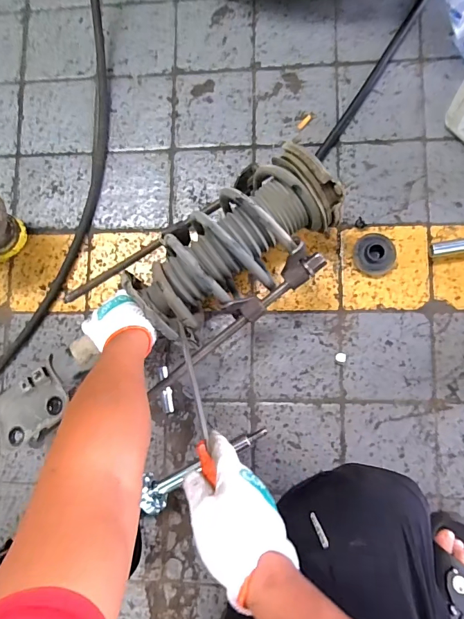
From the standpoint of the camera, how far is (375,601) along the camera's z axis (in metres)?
0.373

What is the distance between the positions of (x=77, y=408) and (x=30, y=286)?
48.0 centimetres

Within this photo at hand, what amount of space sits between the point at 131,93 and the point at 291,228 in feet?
1.469

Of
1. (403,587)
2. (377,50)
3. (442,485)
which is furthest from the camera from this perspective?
(377,50)

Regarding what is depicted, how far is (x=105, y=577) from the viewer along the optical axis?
9.74 inches

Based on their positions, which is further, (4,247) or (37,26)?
(37,26)

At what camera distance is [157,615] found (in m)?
0.678

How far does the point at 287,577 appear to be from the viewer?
1.029 ft

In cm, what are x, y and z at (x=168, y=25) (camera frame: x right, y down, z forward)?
(-12.5, -56.2, 78.5)

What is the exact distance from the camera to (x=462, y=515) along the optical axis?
0.643 m

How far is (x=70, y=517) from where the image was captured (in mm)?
269

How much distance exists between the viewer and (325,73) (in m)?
0.750

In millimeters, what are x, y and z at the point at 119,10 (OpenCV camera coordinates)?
(-226, -600, 796)

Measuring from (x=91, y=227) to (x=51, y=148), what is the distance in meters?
0.185

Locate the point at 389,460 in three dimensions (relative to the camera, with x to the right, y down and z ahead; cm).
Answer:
(26.3, 25.1, 66.2)

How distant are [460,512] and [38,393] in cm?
70.7

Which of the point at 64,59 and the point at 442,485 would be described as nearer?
the point at 442,485

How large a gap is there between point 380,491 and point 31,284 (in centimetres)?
67.2

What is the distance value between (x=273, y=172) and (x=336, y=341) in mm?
303

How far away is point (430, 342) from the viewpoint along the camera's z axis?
0.676m

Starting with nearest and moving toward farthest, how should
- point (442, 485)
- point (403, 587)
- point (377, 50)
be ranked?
point (403, 587) < point (442, 485) < point (377, 50)

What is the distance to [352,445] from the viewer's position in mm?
671

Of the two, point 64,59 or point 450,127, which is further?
point 64,59
